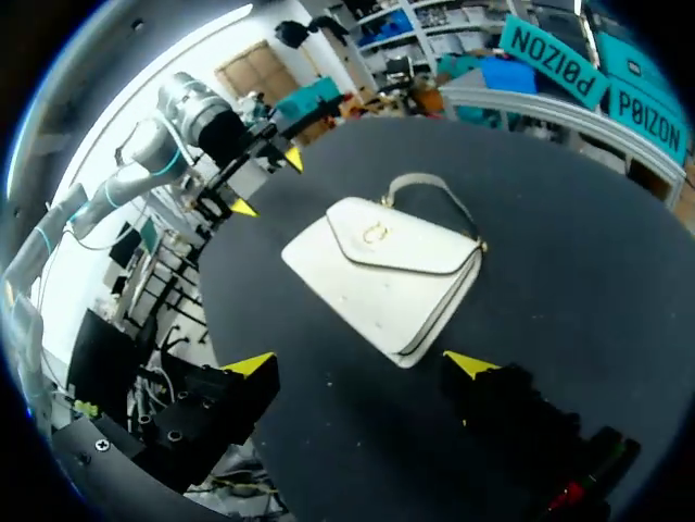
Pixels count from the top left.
Operator: From this vantage point, how far off is the spot at (283, 268)?
A. 14.3 inches
B. 9.2 inches
C. 22.3 inches
Robot: A
Operator: So how far away from us is the spot at (389, 299) in this picture?
A. 13.3 inches
B. 7.5 inches
Robot: B
Operator: How far is the spot at (444, 146) from where the picture was taken?
A. 14.8 inches
B. 22.3 inches
C. 33.6 inches
D. 50.5 inches
Robot: A
Operator: In terms of distance to the camera, which is greater: the spot at (381, 190) or the spot at (504, 289)?
A. the spot at (504, 289)
B. the spot at (381, 190)
Robot: B
